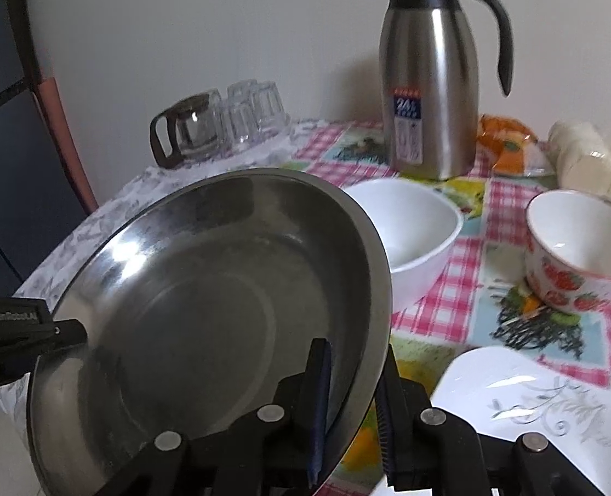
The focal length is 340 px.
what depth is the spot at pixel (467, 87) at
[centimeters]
Somewhere near 33.1 centimeters.
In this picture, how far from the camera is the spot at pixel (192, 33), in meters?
Roughly 0.647 meters.
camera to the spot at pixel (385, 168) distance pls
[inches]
It's roughly 17.4 inches from the lens.
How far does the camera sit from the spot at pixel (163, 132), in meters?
It's about 0.575 meters away.
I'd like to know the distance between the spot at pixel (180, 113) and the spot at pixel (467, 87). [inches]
Straight line: 18.1 inches.
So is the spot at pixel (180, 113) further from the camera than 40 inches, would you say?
No
